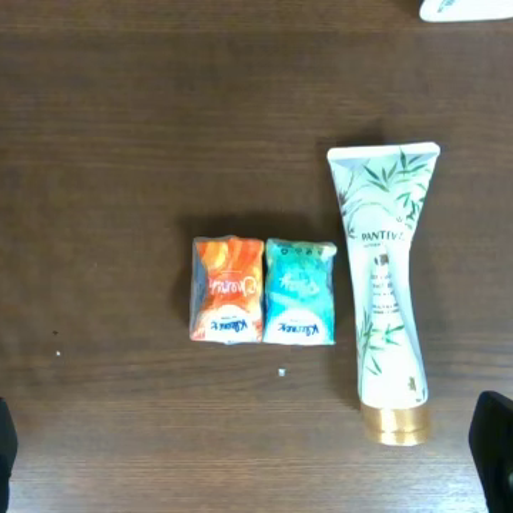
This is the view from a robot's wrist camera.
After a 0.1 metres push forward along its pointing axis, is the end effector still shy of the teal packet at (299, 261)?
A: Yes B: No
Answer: A: Yes
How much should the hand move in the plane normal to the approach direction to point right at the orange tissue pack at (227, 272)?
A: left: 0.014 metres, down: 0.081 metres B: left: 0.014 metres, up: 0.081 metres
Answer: A: left: 0.014 metres, down: 0.081 metres
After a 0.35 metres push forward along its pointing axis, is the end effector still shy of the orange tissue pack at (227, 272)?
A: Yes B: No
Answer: B: No
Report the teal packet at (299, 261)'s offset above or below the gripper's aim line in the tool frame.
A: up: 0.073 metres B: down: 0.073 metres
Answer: B: down: 0.073 metres
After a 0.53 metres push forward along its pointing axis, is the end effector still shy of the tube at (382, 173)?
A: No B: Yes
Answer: A: No
